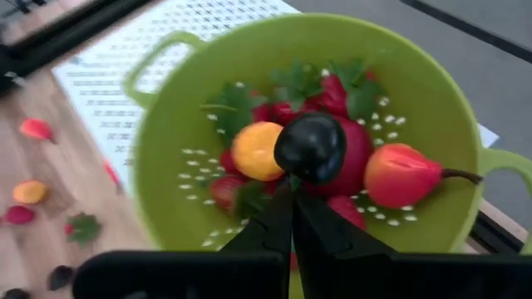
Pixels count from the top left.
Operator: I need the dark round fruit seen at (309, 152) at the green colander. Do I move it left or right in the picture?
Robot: Right
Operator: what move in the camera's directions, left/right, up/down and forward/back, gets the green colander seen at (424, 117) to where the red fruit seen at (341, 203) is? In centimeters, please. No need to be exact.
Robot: Left 4 centimeters, down 4 centimeters, back 0 centimeters
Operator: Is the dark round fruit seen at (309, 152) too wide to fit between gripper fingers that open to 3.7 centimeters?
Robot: No
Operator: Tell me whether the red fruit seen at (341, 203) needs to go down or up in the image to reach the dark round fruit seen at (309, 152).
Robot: Up
